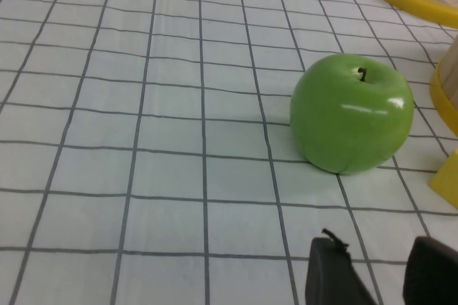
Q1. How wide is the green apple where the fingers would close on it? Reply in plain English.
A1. 3.0 in wide.

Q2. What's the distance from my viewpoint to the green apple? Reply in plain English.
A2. Somewhere near 9.8 in.

